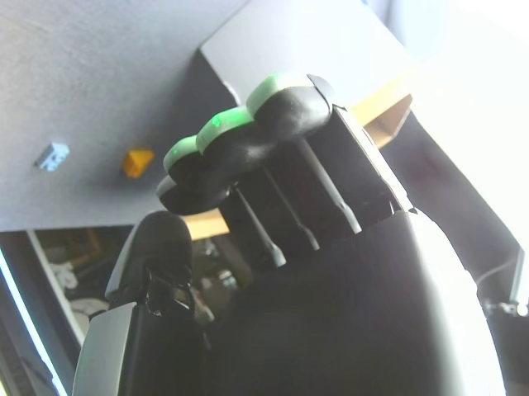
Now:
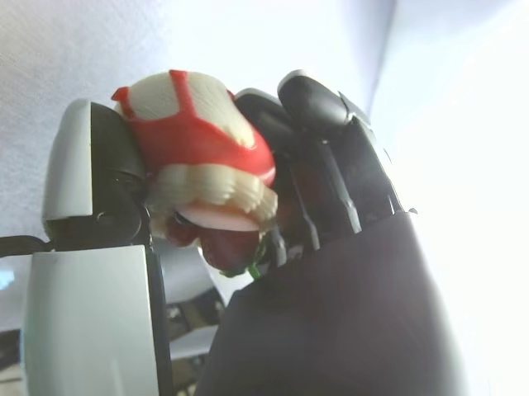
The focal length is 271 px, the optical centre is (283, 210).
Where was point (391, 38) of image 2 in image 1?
out of view
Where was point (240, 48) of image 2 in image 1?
out of view
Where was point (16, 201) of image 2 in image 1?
[61, 42]
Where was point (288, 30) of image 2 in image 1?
out of view
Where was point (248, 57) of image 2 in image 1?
out of view
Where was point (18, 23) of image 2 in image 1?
out of view
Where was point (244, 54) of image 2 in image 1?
out of view
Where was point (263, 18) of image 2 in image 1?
out of view
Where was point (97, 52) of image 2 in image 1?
out of view
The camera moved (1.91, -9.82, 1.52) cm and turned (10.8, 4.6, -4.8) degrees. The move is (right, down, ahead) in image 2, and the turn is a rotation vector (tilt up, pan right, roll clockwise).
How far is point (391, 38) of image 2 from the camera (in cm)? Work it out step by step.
Match in image 1: out of view, so can't triangulate
Estimated depth ≈ 24.9 cm
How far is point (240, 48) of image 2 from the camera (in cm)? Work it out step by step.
Match in image 1: out of view, so can't triangulate
Estimated depth ≈ 18.3 cm
